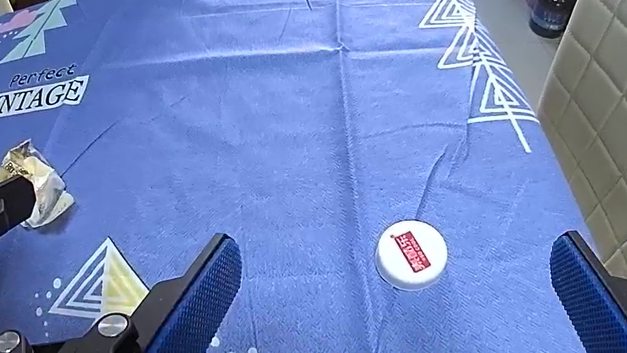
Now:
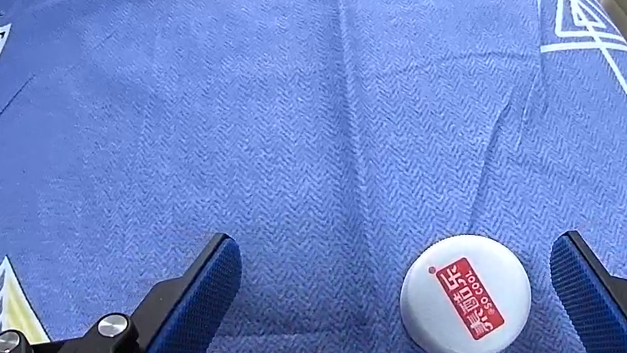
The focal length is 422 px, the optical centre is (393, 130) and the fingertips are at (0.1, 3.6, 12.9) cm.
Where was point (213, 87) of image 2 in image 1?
[264, 139]
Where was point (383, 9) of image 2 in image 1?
[370, 94]
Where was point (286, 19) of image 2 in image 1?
[308, 98]
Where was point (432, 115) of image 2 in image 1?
[397, 160]
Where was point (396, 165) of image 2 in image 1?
[374, 186]
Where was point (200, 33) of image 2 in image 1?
[251, 103]
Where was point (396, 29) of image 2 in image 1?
[377, 108]
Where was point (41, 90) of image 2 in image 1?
[129, 129]
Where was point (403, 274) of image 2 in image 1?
[376, 241]
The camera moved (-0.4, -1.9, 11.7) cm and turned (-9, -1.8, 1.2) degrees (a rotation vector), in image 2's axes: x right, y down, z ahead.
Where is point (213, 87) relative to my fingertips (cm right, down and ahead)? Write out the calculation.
Match in image 1: (264, 139)
Lens distortion: too large to triangulate
Depth by eye ≈ 17.1 cm
Right of the camera ≈ -7.8 cm
Down from the camera ≈ -1.9 cm
Offset = (right, down, depth) − fingertips = (-7.8, -1.9, 17.1) − (0.1, 3.6, 12.9) = (-7.9, -5.5, 4.2) cm
Between the fingers? no
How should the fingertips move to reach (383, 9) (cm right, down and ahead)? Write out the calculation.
Match in image 1: (370, 94)
Lens distortion: too large to triangulate
Depth by eye ≈ 19.6 cm
Right of the camera ≈ -0.5 cm
Down from the camera ≈ -5.8 cm
Offset = (right, down, depth) − fingertips = (-0.5, -5.8, 19.6) − (0.1, 3.6, 12.9) = (-0.6, -9.4, 6.7) cm
Between the fingers? no
